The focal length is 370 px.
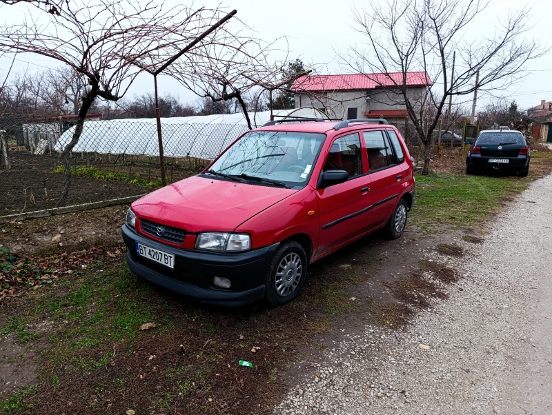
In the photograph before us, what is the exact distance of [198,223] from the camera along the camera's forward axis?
3074mm

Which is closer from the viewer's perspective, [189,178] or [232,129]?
[189,178]

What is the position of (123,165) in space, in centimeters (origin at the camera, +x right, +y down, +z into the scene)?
(-581, -159, 1402)

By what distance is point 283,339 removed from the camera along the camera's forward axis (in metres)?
3.06

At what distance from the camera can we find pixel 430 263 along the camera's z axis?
4.82 meters

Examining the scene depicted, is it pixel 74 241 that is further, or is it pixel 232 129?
pixel 232 129

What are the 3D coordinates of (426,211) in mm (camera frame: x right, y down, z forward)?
(3093, 78, 7605)

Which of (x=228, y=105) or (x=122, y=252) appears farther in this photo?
(x=228, y=105)

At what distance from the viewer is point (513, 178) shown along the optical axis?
12414 mm

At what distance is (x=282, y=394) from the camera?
8.14 ft

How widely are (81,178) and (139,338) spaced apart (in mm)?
8108

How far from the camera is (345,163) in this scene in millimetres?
4281

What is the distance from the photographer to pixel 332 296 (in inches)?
151

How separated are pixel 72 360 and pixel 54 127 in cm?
441

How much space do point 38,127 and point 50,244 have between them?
2008mm

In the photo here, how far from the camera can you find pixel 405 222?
19.5ft

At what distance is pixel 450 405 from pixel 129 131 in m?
17.2

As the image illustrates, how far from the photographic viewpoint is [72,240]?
185 inches

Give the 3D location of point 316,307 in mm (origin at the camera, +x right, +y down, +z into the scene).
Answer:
(395, 975, 3609)

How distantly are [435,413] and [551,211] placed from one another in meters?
7.26

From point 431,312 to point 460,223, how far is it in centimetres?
369

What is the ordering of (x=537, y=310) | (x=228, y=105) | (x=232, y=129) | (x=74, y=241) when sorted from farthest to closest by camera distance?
(x=228, y=105), (x=232, y=129), (x=74, y=241), (x=537, y=310)

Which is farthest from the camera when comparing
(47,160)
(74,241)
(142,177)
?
(142,177)
